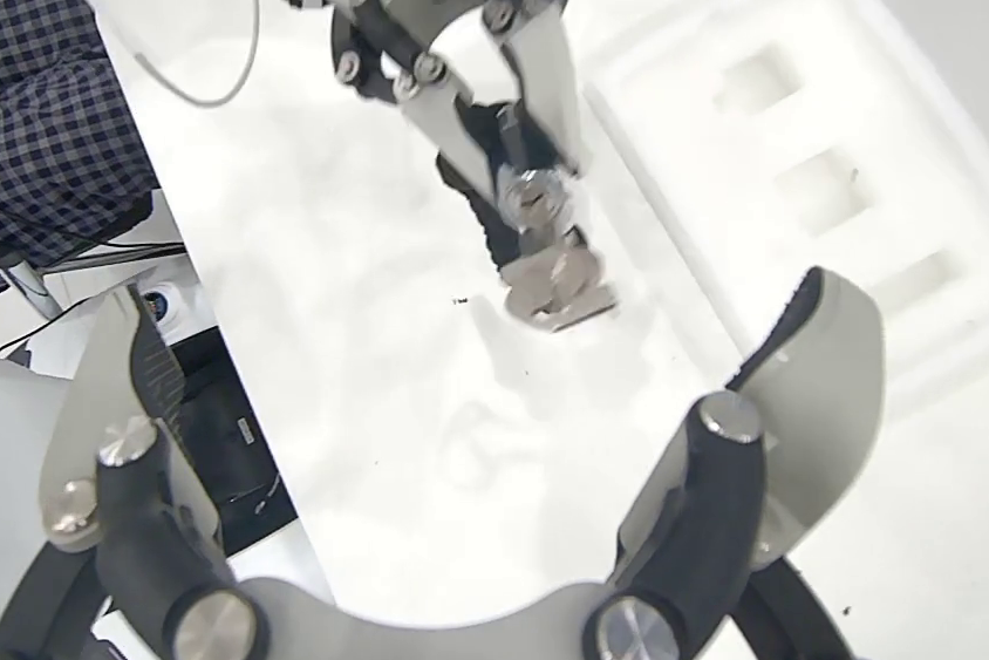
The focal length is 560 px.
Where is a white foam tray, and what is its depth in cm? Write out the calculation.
Location: (779, 120)
Endpoints: (692, 273), (958, 104)
Span in the image = √((958 - 692)² + (273 - 104)²) = 315 px
True span ≈ 21.5 cm
Distance = focal length · true span / span in the image = 560 · 21.5 / 315 = 38.2 cm
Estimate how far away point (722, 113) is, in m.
0.407
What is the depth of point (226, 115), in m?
0.535
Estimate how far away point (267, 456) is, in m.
0.848
